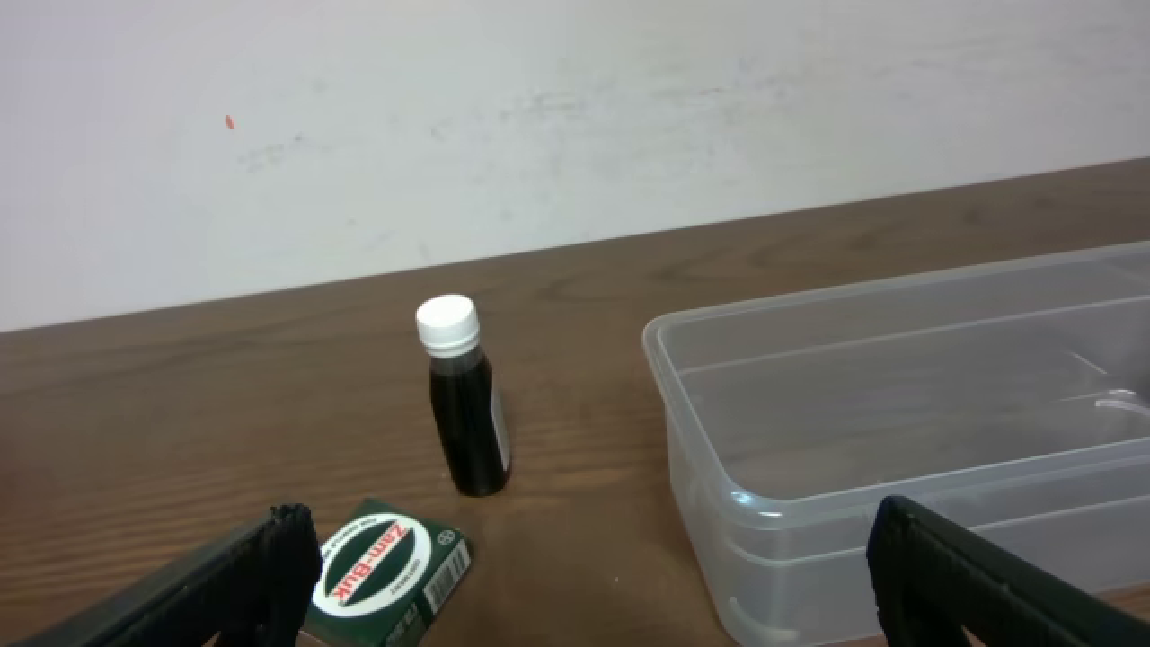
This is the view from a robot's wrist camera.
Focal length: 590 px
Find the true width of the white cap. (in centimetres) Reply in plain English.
To fit around the white cap, the fingers should spread 3.0 cm.
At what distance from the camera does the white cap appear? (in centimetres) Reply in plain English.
The white cap sits 29.8 cm from the camera.
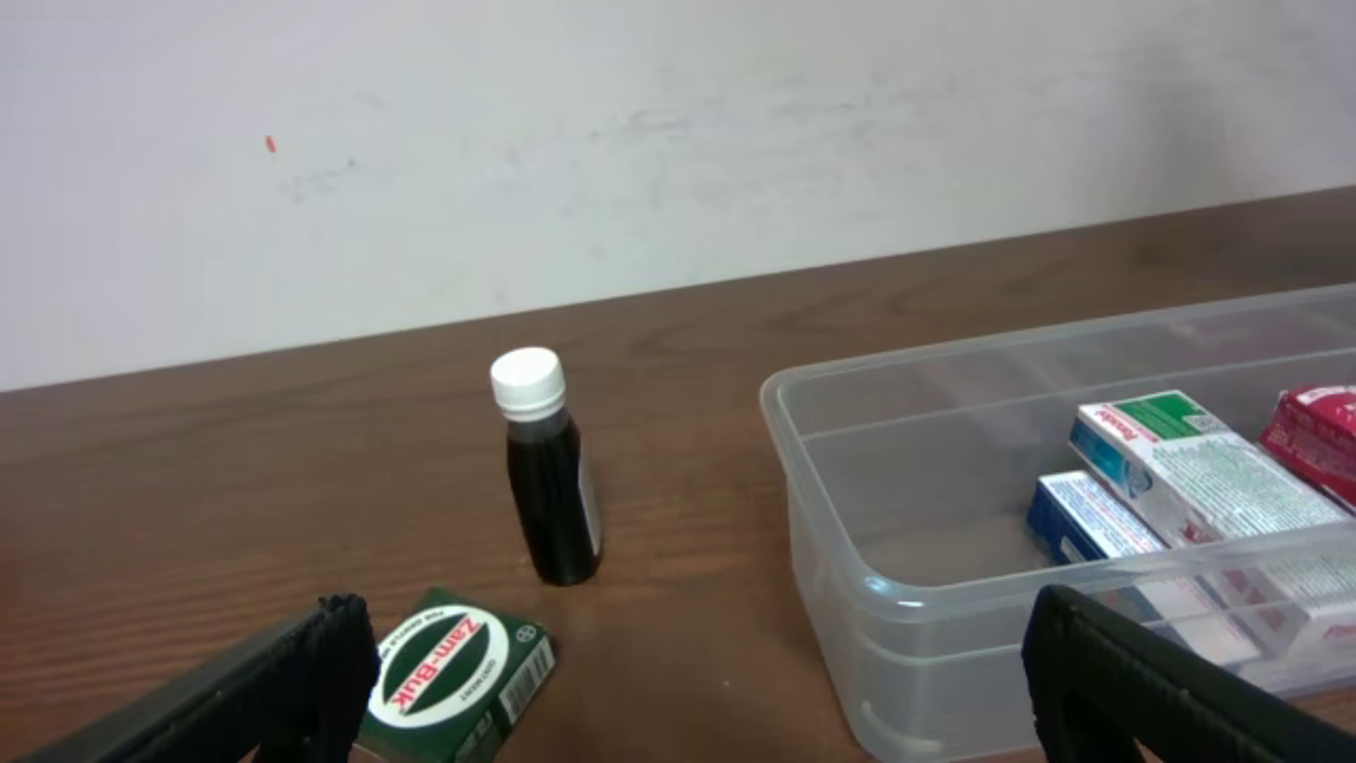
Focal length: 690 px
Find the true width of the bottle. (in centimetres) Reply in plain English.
To fit around the bottle, the fingers should spread 3.3 cm.
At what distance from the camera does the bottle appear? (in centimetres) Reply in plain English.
The bottle sits 29.8 cm from the camera.
